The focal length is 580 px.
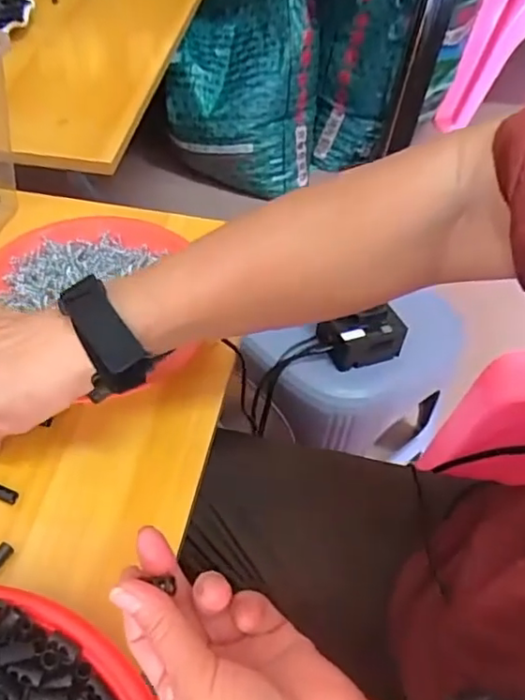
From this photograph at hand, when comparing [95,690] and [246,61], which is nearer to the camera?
[95,690]

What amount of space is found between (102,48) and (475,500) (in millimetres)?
1021

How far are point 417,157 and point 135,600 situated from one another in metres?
0.26

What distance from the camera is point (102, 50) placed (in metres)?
1.10

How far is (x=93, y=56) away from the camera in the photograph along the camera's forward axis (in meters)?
1.11

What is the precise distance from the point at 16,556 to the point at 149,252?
268 millimetres

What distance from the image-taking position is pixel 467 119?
1.73 meters

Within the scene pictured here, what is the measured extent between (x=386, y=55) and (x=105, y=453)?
1.24 m

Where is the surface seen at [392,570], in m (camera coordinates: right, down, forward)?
(0.099, 0.177, 0.471)

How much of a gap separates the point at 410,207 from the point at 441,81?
4.179 ft

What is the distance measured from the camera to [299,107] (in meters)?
1.38

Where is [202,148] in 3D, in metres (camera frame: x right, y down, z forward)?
(-0.147, -0.445, 1.365)

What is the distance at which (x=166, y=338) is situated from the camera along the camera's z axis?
1.010 feet

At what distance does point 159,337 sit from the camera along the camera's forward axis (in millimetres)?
306

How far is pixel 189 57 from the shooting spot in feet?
4.34

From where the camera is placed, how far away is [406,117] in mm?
1493

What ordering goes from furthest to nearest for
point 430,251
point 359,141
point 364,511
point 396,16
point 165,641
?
point 359,141, point 396,16, point 364,511, point 430,251, point 165,641

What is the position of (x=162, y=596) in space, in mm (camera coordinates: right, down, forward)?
(-45, 110, 245)

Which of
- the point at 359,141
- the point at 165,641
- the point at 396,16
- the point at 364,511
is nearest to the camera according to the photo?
the point at 165,641

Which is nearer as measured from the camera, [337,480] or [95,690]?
[95,690]

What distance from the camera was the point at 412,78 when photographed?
1.39m

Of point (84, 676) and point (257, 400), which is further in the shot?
point (257, 400)

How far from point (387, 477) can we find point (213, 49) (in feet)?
3.78
